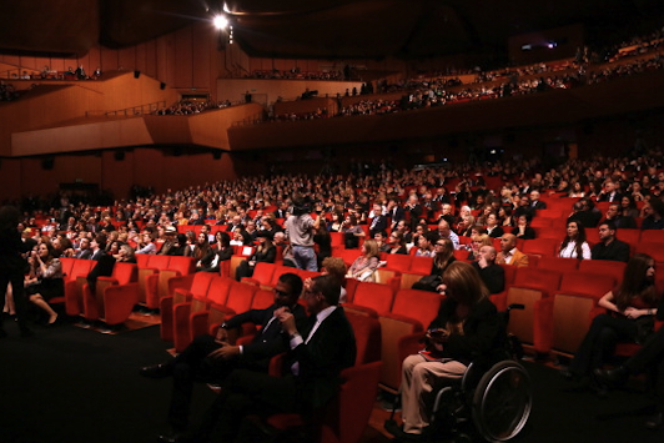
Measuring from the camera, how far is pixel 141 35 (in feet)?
58.7

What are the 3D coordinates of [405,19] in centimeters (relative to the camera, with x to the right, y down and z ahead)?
(228, -629, 1628)

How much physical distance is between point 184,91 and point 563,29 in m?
12.6

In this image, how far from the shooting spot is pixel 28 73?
16.1 metres

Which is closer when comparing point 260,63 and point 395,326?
point 395,326

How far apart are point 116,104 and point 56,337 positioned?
1361cm

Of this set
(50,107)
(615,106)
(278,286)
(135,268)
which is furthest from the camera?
(50,107)

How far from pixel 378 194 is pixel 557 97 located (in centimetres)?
511

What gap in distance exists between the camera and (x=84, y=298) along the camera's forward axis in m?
4.62

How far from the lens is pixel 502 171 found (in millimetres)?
10806

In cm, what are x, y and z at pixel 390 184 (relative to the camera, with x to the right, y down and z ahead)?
(127, -82, 1136)

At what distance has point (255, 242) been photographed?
6.71 meters

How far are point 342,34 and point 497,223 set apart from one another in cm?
1366

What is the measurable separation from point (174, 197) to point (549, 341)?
11900 mm

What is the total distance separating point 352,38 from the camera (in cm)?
1786

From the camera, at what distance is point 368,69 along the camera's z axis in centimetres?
1909

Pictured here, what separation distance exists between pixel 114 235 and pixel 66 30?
12.6 meters

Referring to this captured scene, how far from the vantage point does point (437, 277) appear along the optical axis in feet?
11.2

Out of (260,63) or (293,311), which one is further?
(260,63)

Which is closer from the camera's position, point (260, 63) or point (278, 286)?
point (278, 286)

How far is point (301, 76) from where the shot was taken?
59.0ft

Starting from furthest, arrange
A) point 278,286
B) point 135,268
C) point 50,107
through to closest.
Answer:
point 50,107, point 135,268, point 278,286

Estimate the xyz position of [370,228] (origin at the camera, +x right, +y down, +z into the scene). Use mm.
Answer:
(505, 100, 6904)
